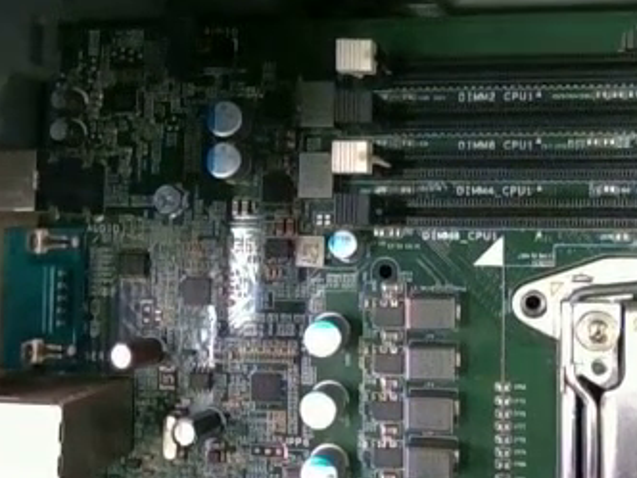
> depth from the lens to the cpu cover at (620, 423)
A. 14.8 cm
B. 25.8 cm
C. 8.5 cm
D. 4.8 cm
A
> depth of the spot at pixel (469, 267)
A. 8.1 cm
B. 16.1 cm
B
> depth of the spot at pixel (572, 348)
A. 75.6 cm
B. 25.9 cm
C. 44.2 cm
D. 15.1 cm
D
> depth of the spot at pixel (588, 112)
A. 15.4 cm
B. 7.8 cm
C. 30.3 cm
A
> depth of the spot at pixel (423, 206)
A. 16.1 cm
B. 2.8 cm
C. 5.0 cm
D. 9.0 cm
A
